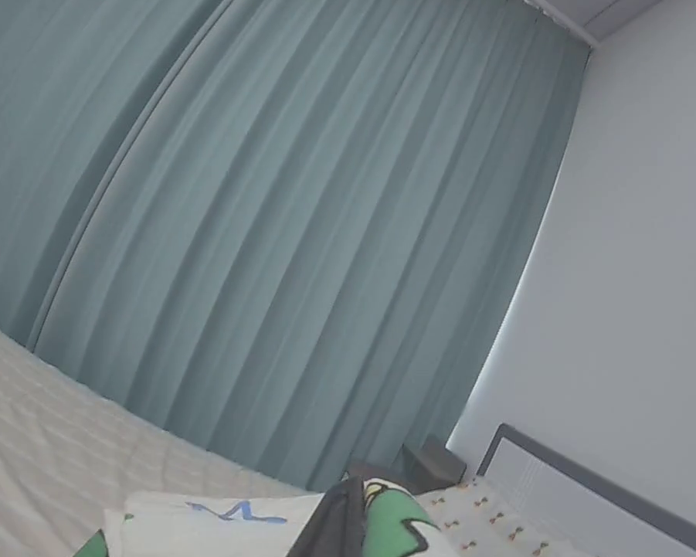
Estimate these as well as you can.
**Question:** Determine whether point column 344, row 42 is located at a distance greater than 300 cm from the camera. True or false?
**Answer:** False

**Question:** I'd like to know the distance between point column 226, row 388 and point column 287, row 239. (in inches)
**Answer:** 23.7 in

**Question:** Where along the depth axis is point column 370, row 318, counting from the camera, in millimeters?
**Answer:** 1553 mm

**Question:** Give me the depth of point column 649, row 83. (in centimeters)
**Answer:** 128.6 cm

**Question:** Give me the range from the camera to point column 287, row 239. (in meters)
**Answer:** 1.490 m

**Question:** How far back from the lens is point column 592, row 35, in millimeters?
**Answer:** 1796 mm

